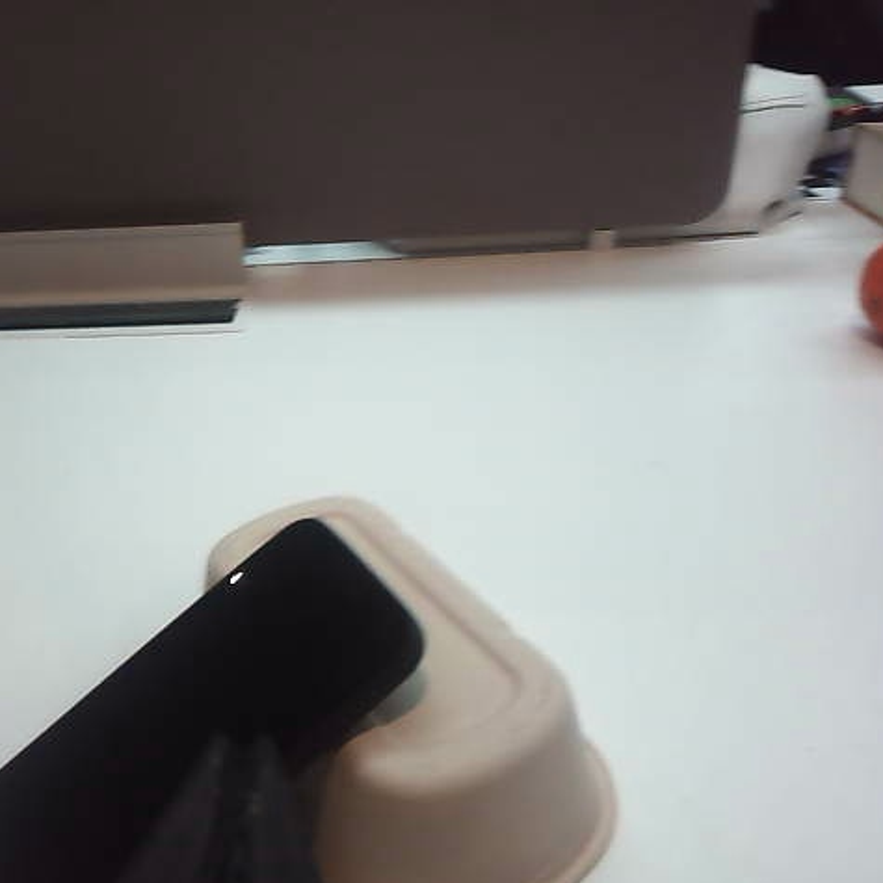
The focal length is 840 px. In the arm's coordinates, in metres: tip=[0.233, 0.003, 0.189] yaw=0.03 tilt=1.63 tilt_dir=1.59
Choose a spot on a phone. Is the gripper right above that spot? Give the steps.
Phone: pixel (298, 642)
Going straight down, the gripper lands: below the image
Gap right in the image ≈ -0.008 m
Gap up in the image ≈ 0.146 m
Image right, in the arm's axes = (cos(yaw), sin(yaw)) = (cos(0.03), sin(0.03)) = (1.000, 0.030)
Image up, in the arm's axes = (-sin(yaw), cos(yaw)) = (-0.030, 1.000)
Move = gap right × image right + gap up × image up = -0.008 × (1.000, 0.030) + 0.146 × (-0.030, 1.000) = (-0.012, 0.146) m
New position = tip + move = (0.233, 0.003) + (-0.012, 0.146) = (0.221, 0.149) m
Length of the move = √((-0.012)² + 0.146²) = 0.146 m
Lined up (within 0.02 m)? 0.146 ≥ 0.02, so no
